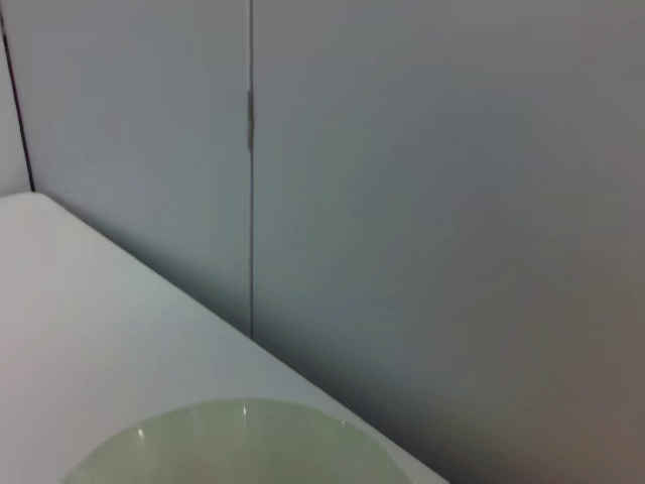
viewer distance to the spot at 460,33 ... 336 mm.
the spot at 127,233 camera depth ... 686 mm.
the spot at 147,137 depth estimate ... 588 mm.
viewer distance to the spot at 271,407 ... 394 mm.
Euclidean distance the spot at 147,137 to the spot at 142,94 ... 42 mm.
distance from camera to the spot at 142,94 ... 567 mm.
